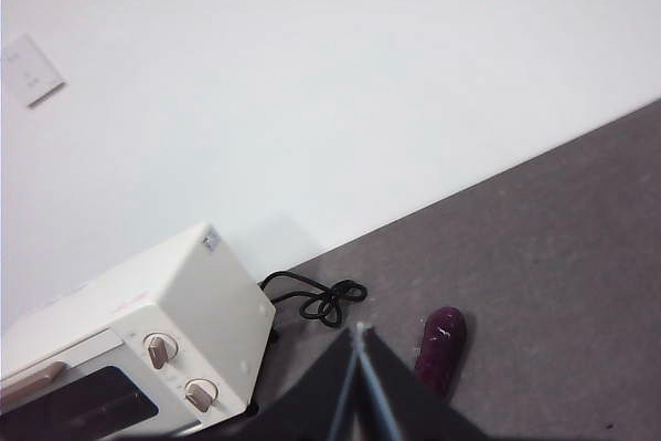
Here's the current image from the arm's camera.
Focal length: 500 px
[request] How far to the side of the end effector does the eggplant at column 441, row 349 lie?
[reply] right 8.2 cm
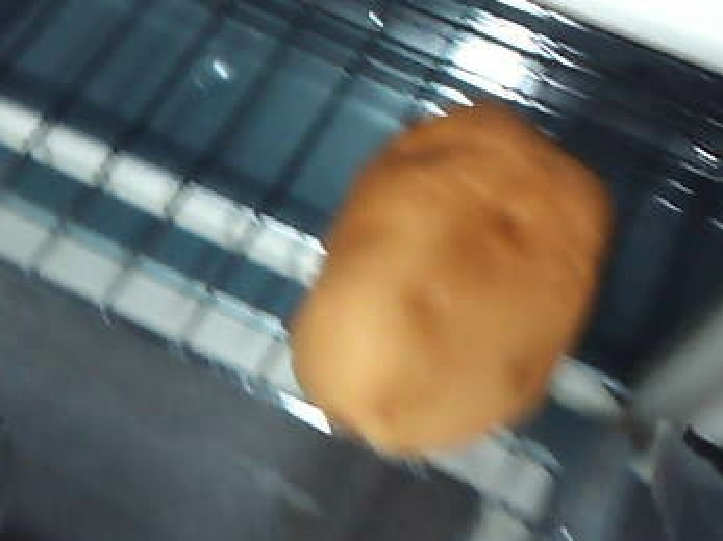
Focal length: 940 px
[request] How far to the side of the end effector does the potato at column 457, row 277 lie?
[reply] right 2.2 cm
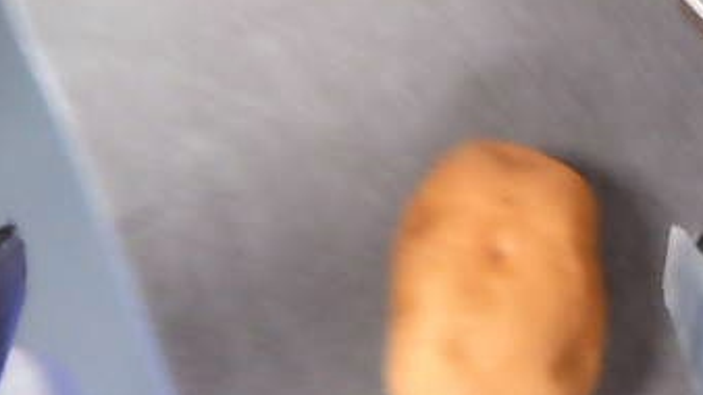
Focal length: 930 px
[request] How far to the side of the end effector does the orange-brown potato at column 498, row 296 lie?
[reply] right 3.7 cm
